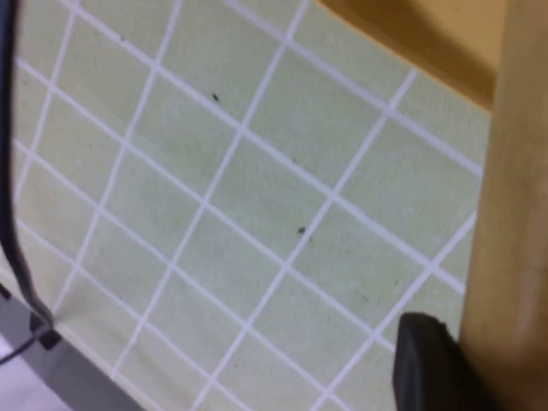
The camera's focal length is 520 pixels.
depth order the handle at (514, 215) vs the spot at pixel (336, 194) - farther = the spot at pixel (336, 194)
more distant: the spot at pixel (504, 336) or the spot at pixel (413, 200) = the spot at pixel (413, 200)
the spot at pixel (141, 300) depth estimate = 0.276 meters
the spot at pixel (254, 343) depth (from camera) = 0.253 meters
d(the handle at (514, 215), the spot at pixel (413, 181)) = 0.119 meters
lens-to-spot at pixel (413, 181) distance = 0.198 meters
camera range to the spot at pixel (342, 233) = 0.216 meters
